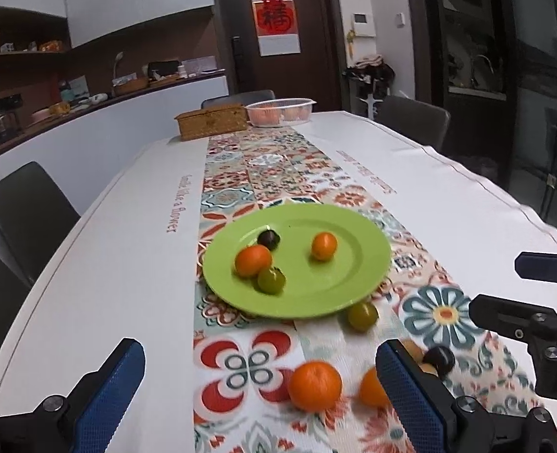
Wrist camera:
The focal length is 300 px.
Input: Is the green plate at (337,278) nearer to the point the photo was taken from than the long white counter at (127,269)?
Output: yes
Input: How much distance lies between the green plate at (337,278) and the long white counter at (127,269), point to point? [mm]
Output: 287
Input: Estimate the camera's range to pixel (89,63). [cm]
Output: 174.0
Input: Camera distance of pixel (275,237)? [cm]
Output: 37.2
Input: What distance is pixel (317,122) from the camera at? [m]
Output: 1.076
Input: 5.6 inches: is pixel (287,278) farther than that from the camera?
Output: yes
